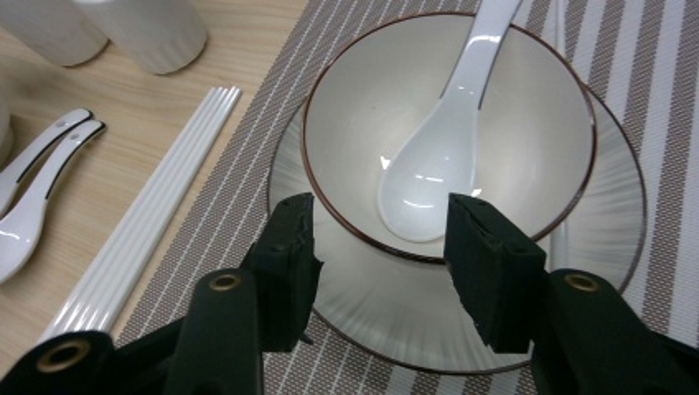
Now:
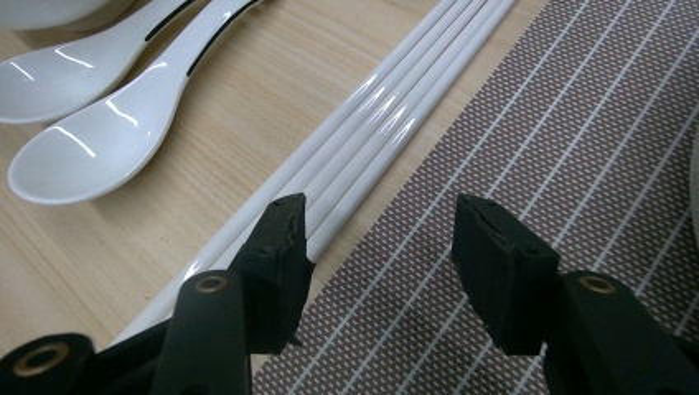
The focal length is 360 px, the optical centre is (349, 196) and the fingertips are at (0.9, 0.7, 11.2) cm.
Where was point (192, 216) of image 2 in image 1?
[64, 280]
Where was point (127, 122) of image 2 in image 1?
[11, 238]
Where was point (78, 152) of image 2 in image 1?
out of view
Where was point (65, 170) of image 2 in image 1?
out of view
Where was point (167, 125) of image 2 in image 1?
[39, 232]
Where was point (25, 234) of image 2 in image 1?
out of view
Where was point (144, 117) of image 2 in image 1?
[22, 231]
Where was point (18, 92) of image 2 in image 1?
out of view
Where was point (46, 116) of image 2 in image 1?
out of view
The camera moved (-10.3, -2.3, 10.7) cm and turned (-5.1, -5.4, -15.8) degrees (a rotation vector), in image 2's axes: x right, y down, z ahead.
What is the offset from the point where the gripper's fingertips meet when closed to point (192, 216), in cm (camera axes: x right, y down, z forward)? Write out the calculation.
Same point in image 1: (64, 280)
Lens distortion: small
With the camera's turn undone = (64, 280) rotated by (5.1, 5.4, 15.8) degrees = (110, 173)
Parallax in x = 110 - 192 = -82 px
Pixels from centre = 110 - 349 = -239 px
Depth = (focal length * move right - pixels from centre * move ahead) / parallax = (360 * (-10.3) - (-239) * 10.7) / (-82) = (-3708 - (-2557.3)) / (-82) = -1150.7 / (-82) = 14.0 cm
Right of the camera = (x - centre x) * depth / focal length = (192 - 349) * 14.0 / 360 = -6.1 cm
Down from the camera = (y - centre y) * depth / focal length = (216 - 196) * 14.0 / 360 = 0.8 cm
Offset = (right, down, depth) - fingertips = (-6.1, 0.8, 14.0) - (0.9, 0.7, 11.2) = (-7.0, 0.1, 2.8) cm
Is that point where the fingertips would close? no
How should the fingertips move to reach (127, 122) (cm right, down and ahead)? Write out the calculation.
Same point in image 1: (11, 238)
Lens distortion: small
With the camera's turn undone = (11, 238) rotated by (5.1, 5.4, 15.8) degrees = (74, 122)
Parallax in x = 74 - 127 = -53 px
Pixels from centre = 74 - 349 = -275 px
Depth = (focal length * move right - pixels from centre * move ahead) / parallax = (360 * (-10.3) - (-275) * 10.7) / (-53) = (-3708 - (-2942.5)) / (-53) = -765.5 / (-53) = 14.4 cm
Right of the camera = (x - centre x) * depth / focal length = (127 - 349) * 14.4 / 360 = -8.9 cm
Down from the camera = (y - centre y) * depth / focal length = (122 - 196) * 14.4 / 360 = -3.0 cm
Offset = (right, down, depth) - fingertips = (-8.9, -3.0, 14.4) - (0.9, 0.7, 11.2) = (-9.8, -3.7, 3.2) cm
Is that point where the fingertips would close? no
